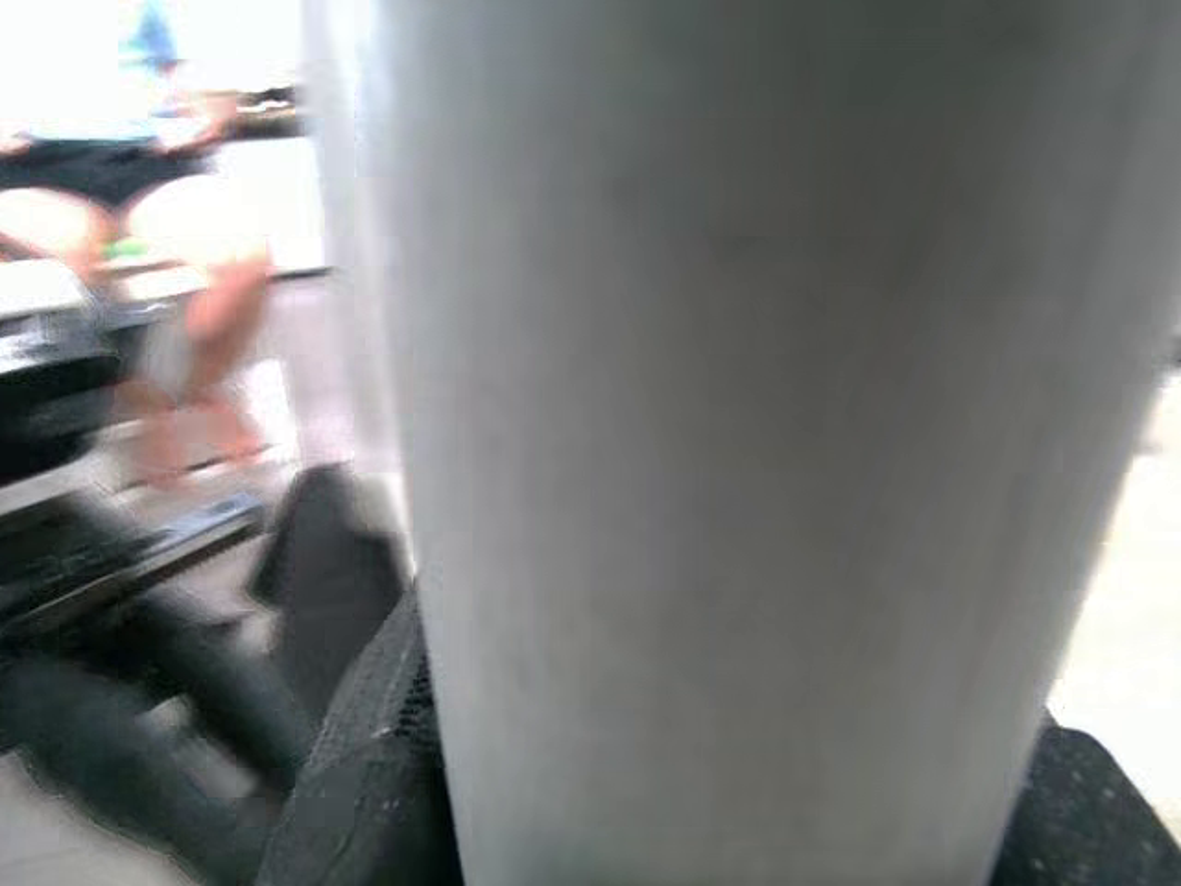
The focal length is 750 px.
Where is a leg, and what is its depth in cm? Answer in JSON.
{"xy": [740, 425], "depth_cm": 4.6}
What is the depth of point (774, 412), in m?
0.046
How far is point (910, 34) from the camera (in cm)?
3.8
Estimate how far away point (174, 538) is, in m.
0.201
